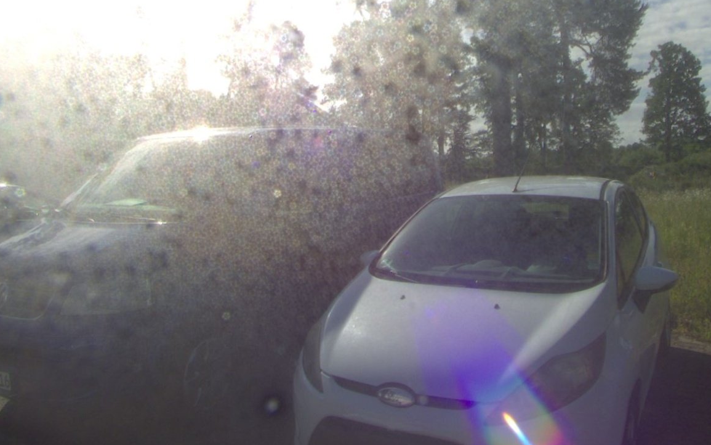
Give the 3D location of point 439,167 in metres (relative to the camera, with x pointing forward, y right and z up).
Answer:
(6.68, 0.94, 0.58)

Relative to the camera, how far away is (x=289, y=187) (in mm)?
5040

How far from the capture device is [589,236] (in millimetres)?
5004

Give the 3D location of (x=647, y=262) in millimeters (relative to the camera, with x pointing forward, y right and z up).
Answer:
(3775, 1825, -240)

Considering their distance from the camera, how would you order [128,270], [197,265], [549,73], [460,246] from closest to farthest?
[128,270] → [197,265] → [460,246] → [549,73]

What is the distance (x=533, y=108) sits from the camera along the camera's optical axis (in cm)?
5725

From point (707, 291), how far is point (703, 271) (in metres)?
1.55

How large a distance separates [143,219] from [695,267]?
22.2 feet

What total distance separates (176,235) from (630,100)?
146 feet

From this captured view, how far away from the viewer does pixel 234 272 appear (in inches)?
158

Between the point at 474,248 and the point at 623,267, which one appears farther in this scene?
the point at 474,248

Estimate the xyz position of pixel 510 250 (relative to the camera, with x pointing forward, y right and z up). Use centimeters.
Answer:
(464, 119, -20)

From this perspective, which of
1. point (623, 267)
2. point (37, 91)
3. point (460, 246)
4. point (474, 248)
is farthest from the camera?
point (37, 91)

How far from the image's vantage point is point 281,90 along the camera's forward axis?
2586 inches

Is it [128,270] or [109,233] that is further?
[109,233]

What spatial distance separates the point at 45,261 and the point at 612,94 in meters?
44.5

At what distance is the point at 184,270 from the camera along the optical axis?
12.2 feet

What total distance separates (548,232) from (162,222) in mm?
3235

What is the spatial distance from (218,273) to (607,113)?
45441 mm

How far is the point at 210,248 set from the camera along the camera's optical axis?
12.8ft

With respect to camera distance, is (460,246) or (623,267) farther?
(460,246)

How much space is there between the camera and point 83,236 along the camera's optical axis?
12.4ft

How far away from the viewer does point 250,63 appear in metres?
63.4
